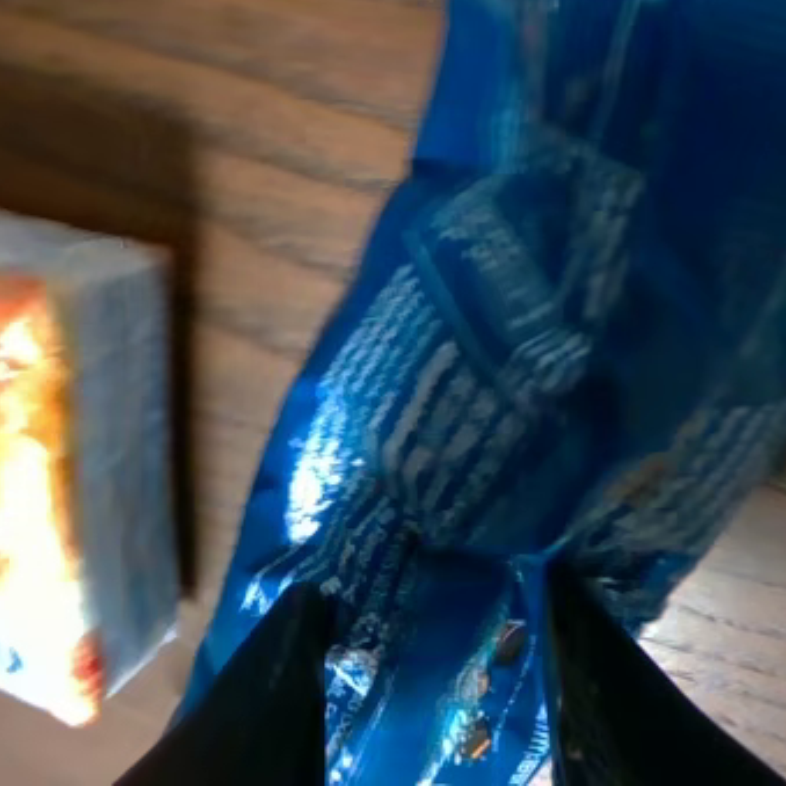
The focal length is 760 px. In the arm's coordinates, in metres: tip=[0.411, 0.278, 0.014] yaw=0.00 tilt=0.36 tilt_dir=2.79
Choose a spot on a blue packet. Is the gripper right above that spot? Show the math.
Blue packet: at (657, 219)
Spot straight below the gripper: (409, 641)
Error right in the image ≈ 0.024 m
Error up in the image ≈ 0.053 m
Image right, in the arm's axes = (cos(yaw), sin(yaw)) = (cos(0.00), sin(0.00)) = (1.000, 0.000)
Image up, in the arm's axes = (-sin(yaw), cos(yaw)) = (0.000, 1.000)
Move = error right · image right + error up · image up = 0.024 · (1.000, 0.000) + 0.053 · (0.000, 1.000) = (0.024, 0.053) m
New position = tip + move = (0.411, 0.278) + (0.024, 0.053) = (0.435, 0.331) m
Length of the move = √(0.024² + 0.053²) = 0.058 m
Lined up (within 0.02 m)? 0.058 ≥ 0.02, so no
